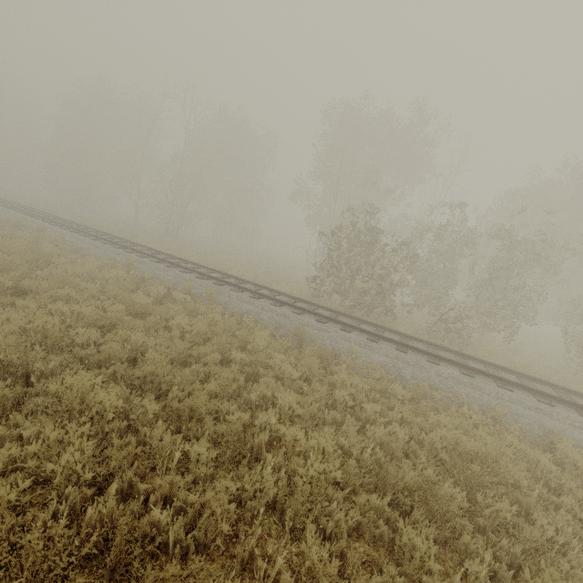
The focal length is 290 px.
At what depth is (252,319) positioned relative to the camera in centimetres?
967

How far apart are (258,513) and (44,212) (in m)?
26.8

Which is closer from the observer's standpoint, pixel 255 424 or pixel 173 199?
pixel 255 424

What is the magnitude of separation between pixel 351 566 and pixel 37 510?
3408 mm

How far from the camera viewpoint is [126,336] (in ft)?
21.4

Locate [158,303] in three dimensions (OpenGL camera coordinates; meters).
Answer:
(-4.69, -0.44, -10.32)

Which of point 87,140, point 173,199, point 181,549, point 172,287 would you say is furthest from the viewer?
point 87,140

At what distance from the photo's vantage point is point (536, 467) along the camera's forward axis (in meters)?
5.85

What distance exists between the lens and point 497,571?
358 centimetres

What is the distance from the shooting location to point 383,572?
327 cm

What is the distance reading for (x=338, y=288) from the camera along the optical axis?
15328mm

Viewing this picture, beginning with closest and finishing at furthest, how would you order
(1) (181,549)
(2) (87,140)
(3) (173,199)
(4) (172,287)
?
(1) (181,549) → (4) (172,287) → (3) (173,199) → (2) (87,140)

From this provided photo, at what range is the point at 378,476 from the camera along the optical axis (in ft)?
14.6

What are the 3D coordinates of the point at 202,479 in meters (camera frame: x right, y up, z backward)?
(-1.16, -2.47, -3.82)

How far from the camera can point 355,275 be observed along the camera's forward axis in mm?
15125

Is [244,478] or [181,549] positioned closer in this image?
[181,549]

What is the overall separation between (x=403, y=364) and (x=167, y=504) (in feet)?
24.1

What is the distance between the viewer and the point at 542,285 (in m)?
15.1

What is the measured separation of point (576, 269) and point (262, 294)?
63.9 ft

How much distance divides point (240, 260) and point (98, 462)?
68.6 feet

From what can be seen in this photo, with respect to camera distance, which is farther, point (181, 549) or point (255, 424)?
point (255, 424)

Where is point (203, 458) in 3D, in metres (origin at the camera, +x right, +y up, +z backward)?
(-1.24, -2.35, -4.11)
